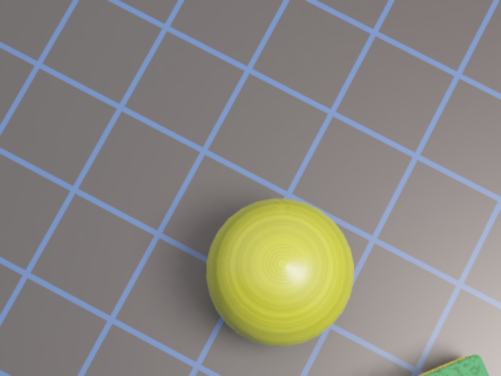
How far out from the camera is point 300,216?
0.56m

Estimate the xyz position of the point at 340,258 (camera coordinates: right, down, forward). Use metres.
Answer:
(0.042, 0.033, 0.557)

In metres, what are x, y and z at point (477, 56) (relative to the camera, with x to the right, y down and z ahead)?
(0.121, -0.071, 0.635)

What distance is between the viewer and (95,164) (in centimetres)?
62.3

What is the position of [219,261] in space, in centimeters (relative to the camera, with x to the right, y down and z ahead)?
(-1.5, 3.4, 55.7)

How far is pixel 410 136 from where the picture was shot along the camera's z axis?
0.63 metres

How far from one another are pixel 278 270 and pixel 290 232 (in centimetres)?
1.9

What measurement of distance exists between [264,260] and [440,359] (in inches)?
4.84

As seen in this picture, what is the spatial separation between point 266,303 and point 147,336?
0.09m

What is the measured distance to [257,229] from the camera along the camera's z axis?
0.55 m

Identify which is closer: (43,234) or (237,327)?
(237,327)

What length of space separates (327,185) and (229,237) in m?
0.09

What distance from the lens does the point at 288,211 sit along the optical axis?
0.56 meters

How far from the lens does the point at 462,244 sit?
617 mm

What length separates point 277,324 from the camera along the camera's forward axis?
1.804ft

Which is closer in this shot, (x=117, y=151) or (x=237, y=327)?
(x=237, y=327)

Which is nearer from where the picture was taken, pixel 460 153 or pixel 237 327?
pixel 237 327

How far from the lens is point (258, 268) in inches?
21.40

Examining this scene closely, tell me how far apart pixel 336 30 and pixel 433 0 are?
0.06 m

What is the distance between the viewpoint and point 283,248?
54.4cm

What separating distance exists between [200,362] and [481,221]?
16.3 centimetres
